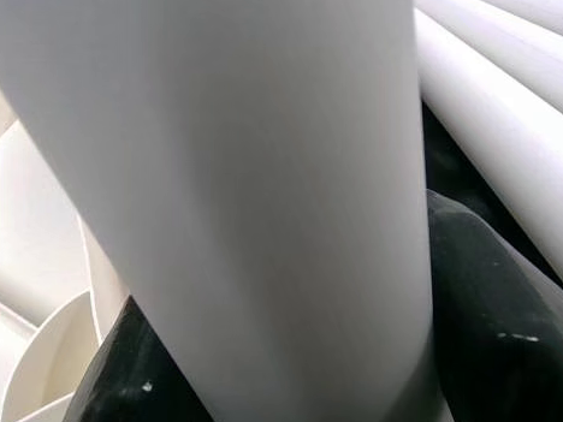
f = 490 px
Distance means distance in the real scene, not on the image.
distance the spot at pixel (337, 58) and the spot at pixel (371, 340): About 3.1 cm.
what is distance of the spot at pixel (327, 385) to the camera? Roughly 5.6 cm from the viewpoint.
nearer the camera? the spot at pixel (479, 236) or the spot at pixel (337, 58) The spot at pixel (337, 58) is closer.
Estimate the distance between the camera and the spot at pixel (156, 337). Looks like 6.3 cm.
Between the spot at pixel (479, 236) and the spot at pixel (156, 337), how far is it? 4.5 cm
